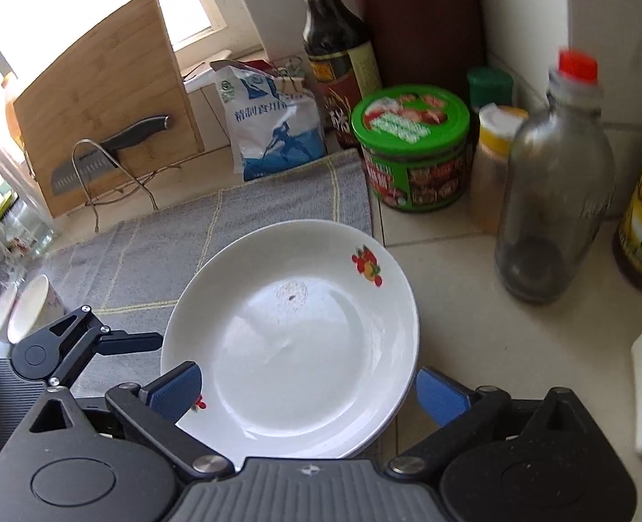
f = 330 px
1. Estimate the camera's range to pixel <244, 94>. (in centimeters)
37.1cm.
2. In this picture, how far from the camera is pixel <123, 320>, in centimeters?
31.7cm.
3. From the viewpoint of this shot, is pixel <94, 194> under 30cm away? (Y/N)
N.
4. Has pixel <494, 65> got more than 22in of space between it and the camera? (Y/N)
N.
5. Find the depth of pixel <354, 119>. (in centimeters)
28.0cm.
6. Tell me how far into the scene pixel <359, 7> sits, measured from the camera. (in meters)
0.259m.
